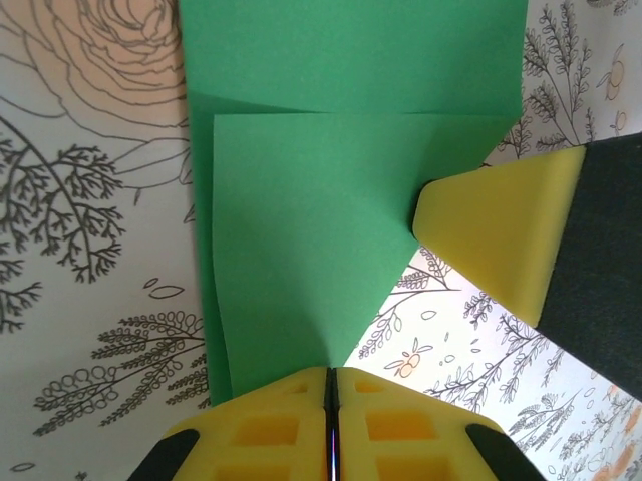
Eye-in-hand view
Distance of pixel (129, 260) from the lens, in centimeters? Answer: 7.1
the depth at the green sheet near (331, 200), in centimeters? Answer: 9.0
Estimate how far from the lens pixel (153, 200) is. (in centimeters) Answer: 7.1
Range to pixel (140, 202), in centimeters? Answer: 7.0
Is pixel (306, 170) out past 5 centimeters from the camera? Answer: Yes
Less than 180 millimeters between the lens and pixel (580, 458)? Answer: No
